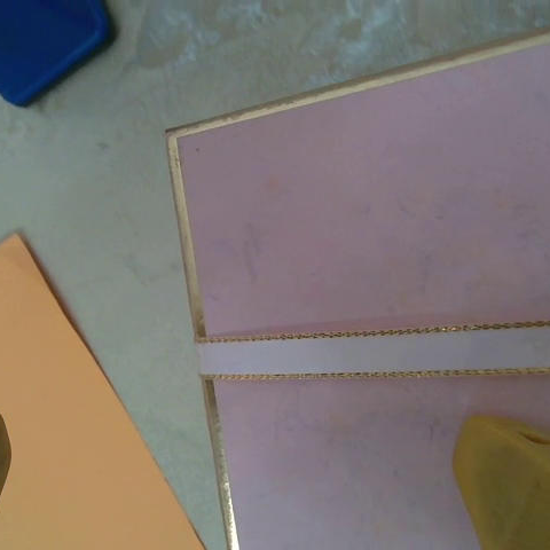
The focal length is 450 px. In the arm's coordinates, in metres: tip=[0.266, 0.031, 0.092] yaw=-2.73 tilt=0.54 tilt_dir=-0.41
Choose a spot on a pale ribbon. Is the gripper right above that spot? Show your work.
Pale ribbon: at (405, 350)
Where the gripper would land: (264, 401)
Offset right in the image ≈ 0.032 m
Offset up in the image ≈ 0.016 m
Image right, in the arm's axes = (cos(yaw), sin(yaw)) = (cos(-2.73), sin(-2.73)) = (-0.916, -0.400)
Image up, in the arm's axes = (-sin(yaw), cos(yaw)) = (0.400, -0.916)
Move = offset right · image right + offset up · image up = 0.032 · (-0.916, -0.400) + 0.016 · (0.400, -0.916) = (-0.023, -0.027) m
Target = tip + move = (0.266, 0.031) + (-0.023, -0.027) = (0.243, 0.004) m
Length of the move = √((-0.023)² + (-0.027)²) = 0.035 m
Lined up (within 0.02 m)? 0.035 ≥ 0.02, so no
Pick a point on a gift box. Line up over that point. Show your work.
Gift box: at (405, 229)
Where the gripper would land: (264, 401)
Offset right in the image ≈ 0.032 m
Offset up in the image ≈ 0.043 m
Image right, in the arm's axes = (cos(yaw), sin(yaw)) = (cos(-2.73), sin(-2.73)) = (-0.916, -0.400)
Image up, in the arm's axes = (-sin(yaw), cos(yaw)) = (0.400, -0.916)
Move = offset right · image right + offset up · image up = 0.032 · (-0.916, -0.400) + 0.043 · (0.400, -0.916) = (-0.012, -0.052) m
Target = tip + move = (0.266, 0.031) + (-0.012, -0.052) = (0.254, -0.021) m
Length of the move = √((-0.012)² + (-0.052)²) = 0.053 m
Lined up before the move (within 0.02 m)? 0.053 ≥ 0.02, so no
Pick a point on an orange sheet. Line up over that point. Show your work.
Orange sheet: at (5, 401)
Where the gripper would land: (264, 401)
Offset right in the image ≈ -0.164 m
Offset up in the image ≈ -0.045 m
Image right, in the arm's axes = (cos(yaw), sin(yaw)) = (cos(-2.73), sin(-2.73)) = (-0.916, -0.400)
Image up, in the arm's axes = (-sin(yaw), cos(yaw)) = (0.400, -0.916)
Move = offset right · image right + offset up · image up = -0.164 · (-0.916, -0.400) + (-0.045) · (0.400, -0.916) = (0.132, 0.107) m
Target = tip + move = (0.266, 0.031) + (0.132, 0.107) = (0.398, 0.138) m
Length of the move = √(0.132² + 0.107²) = 0.170 m
Lined up before the move (within 0.02 m)? 0.170 ≥ 0.02, so no
